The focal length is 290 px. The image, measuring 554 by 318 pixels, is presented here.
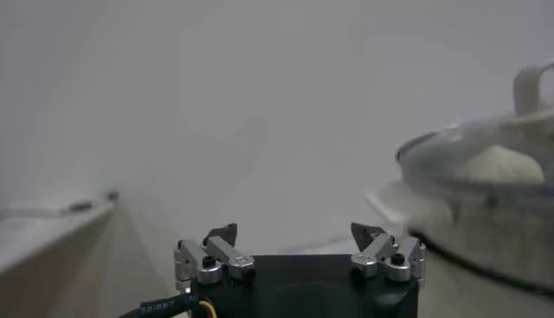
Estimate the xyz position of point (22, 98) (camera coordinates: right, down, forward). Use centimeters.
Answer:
(-49.7, -12.2, 54.5)

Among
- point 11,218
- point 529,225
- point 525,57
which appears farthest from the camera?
point 525,57

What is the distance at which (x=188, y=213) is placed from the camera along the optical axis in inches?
23.28

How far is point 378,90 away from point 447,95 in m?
0.142

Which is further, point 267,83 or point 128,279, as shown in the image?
point 128,279

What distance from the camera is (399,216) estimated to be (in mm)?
220

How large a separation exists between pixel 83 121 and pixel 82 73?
93mm

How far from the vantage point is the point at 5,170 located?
1.852 feet

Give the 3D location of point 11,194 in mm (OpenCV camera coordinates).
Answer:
(-545, 67, 572)

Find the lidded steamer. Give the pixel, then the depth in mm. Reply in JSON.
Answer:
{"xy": [485, 207], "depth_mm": 186}

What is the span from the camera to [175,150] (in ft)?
1.878

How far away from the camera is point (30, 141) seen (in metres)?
0.558

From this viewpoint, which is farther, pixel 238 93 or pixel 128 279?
pixel 128 279

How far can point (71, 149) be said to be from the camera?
56.3 cm

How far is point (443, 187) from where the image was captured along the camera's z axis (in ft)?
0.702

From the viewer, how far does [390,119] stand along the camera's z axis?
0.577 meters

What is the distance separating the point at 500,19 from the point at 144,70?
69.9 cm

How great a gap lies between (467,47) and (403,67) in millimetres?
130
